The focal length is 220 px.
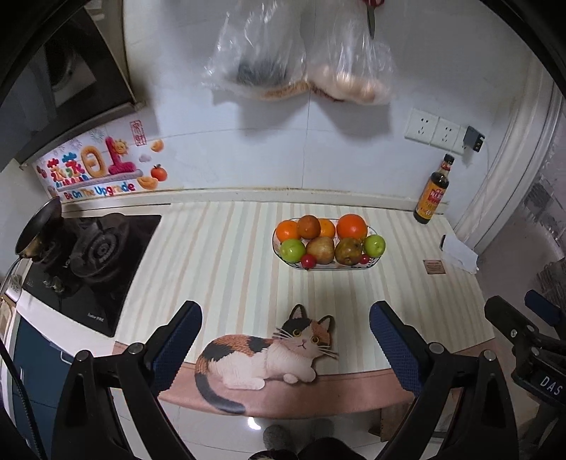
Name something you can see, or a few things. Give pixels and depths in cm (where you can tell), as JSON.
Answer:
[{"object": "dark sauce bottle", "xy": [433, 193], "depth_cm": 52.4}, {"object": "oval fruit plate", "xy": [373, 261], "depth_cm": 48.8}, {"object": "gas stove", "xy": [88, 255]}, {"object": "cat-shaped mat", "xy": [261, 357], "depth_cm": 36.5}]

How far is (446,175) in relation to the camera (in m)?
0.491

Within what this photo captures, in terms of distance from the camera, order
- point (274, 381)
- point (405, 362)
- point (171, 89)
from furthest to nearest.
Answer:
point (171, 89) → point (274, 381) → point (405, 362)

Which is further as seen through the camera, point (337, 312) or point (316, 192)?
point (316, 192)

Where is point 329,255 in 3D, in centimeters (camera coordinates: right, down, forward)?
(9.7, 3.2, 46.0)

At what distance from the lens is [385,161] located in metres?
0.534

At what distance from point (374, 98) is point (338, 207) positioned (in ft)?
1.183

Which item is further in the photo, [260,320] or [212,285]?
[212,285]

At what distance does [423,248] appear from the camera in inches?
21.46

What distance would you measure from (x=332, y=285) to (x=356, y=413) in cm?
28.5

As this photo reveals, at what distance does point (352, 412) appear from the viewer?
293 millimetres

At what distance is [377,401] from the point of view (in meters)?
0.301

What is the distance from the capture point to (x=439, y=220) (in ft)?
2.063

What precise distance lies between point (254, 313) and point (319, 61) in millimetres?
514

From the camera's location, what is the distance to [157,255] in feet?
1.669

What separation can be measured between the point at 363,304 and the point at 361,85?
1.453ft

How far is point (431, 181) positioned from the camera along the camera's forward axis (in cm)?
51.9

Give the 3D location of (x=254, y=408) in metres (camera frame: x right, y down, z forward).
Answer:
(-0.053, 0.299, 0.299)
